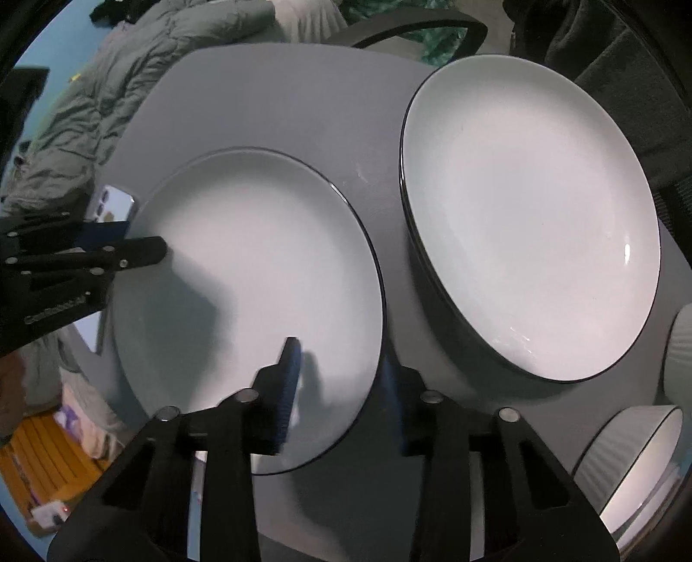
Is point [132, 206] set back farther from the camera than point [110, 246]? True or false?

true

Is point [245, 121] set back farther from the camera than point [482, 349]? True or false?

true

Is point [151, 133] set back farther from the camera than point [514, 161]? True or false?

true

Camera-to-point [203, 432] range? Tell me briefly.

6.1cm, roughly.

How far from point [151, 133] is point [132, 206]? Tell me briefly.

Straight line: 7.9cm.

